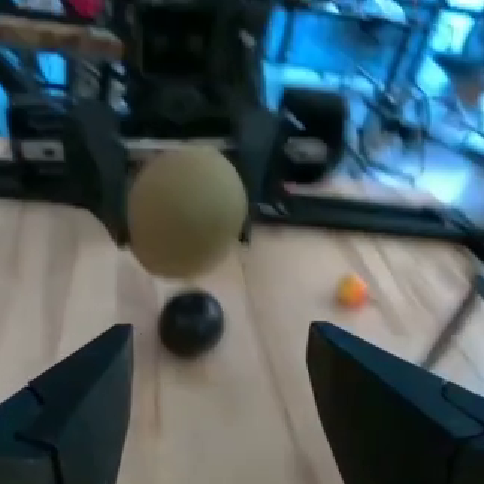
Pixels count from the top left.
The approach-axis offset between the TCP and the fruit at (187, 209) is 3.4 inches.
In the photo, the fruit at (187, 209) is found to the left of the gripper.
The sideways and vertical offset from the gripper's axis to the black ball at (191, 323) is 0.2 inches to the left and 5.2 inches down.
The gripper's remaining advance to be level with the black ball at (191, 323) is 10.6 inches.
